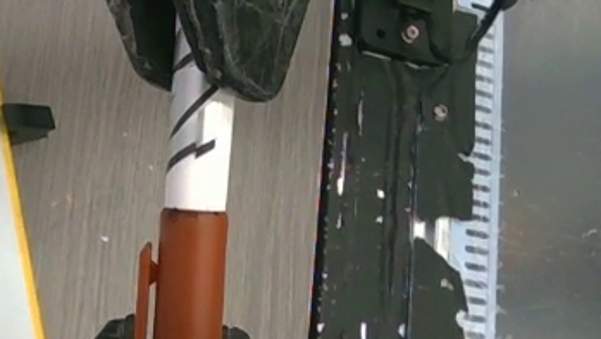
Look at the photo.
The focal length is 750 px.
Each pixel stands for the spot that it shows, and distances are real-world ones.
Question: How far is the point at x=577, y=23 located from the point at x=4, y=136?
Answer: Somewhere around 430 mm.

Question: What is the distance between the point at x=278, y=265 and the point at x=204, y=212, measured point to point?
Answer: I'd say 329 mm.

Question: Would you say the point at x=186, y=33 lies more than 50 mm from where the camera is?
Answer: Yes.

